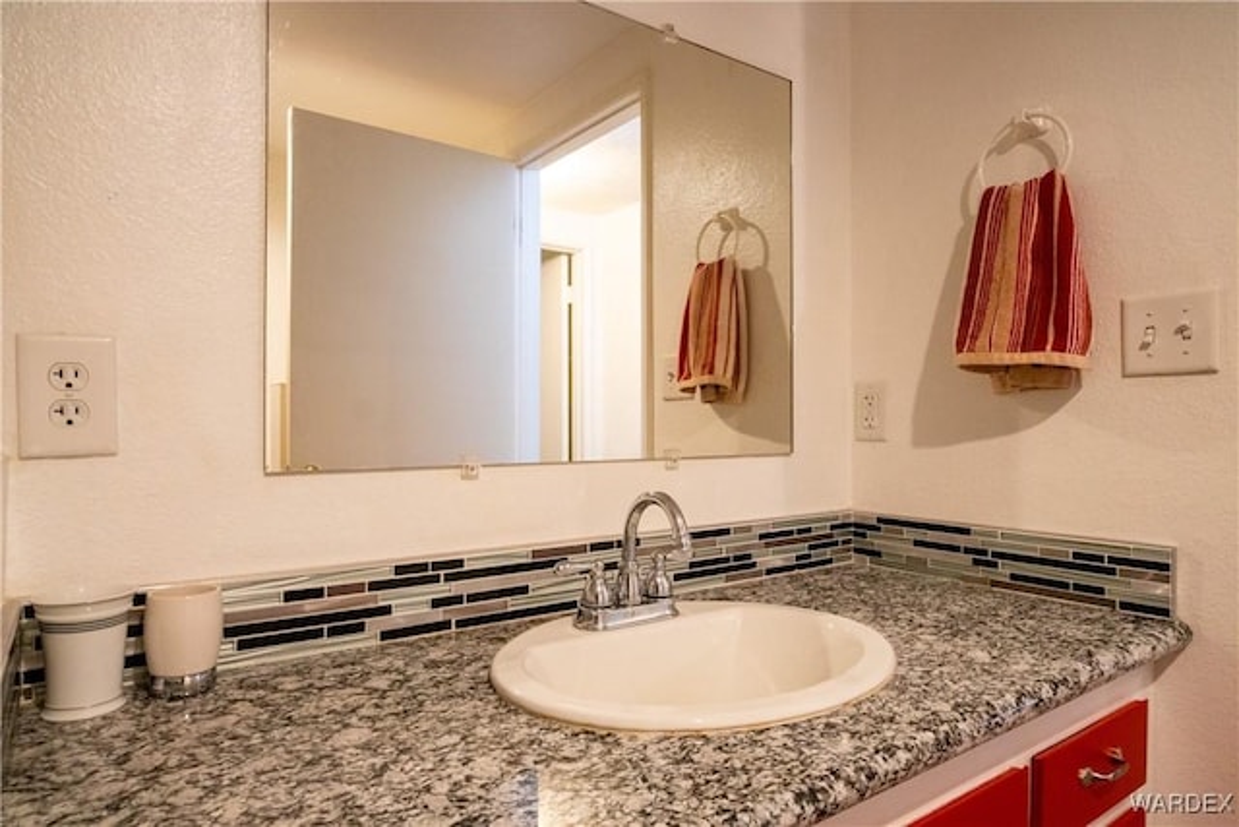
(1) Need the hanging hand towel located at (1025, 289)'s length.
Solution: 28.4cm
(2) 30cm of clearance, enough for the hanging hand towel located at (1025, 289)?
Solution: yes
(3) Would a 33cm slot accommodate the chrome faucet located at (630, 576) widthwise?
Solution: yes
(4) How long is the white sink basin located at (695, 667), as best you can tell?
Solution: 47.5cm
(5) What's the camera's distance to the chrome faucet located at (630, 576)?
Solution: 103.5cm
